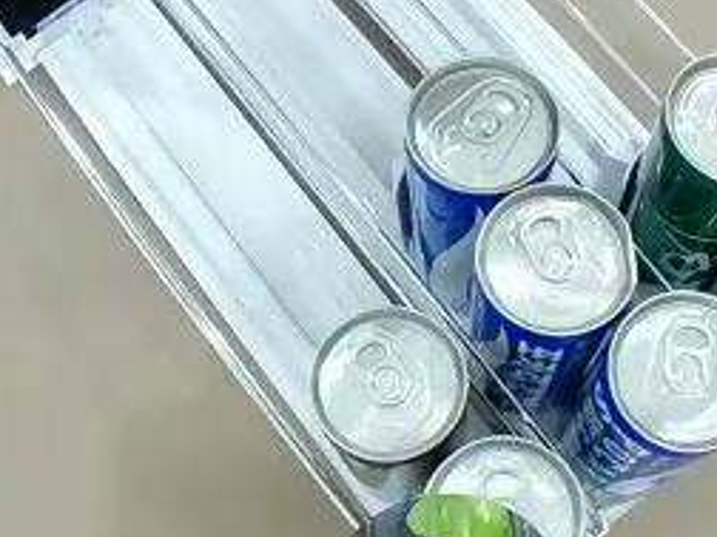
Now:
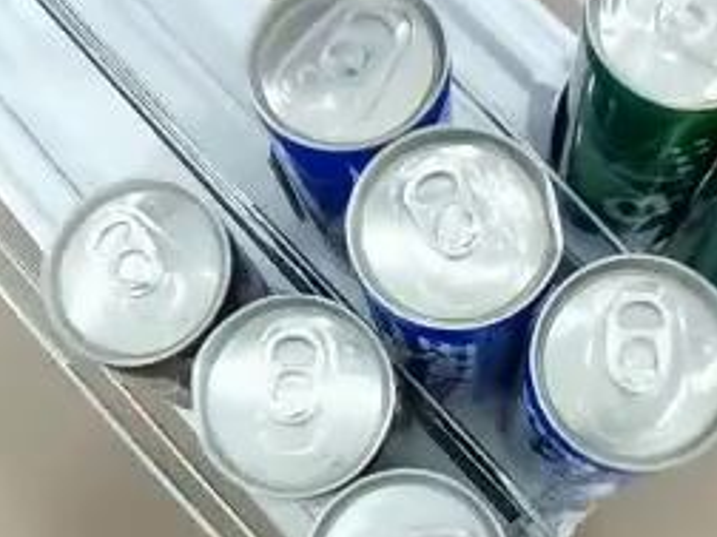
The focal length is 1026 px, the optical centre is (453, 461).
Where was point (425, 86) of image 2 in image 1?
[540, 152]
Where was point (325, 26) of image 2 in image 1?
[469, 97]
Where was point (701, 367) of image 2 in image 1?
out of view
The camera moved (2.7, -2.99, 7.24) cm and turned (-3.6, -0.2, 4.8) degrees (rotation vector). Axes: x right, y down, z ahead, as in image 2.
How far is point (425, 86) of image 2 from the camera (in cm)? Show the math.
Same point in image 1: (540, 152)
Lens distortion: too large to triangulate
Estimated depth ≈ 24.5 cm
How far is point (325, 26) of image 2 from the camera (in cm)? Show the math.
Same point in image 1: (469, 97)
Lens distortion: too large to triangulate
Estimated depth ≈ 24.4 cm
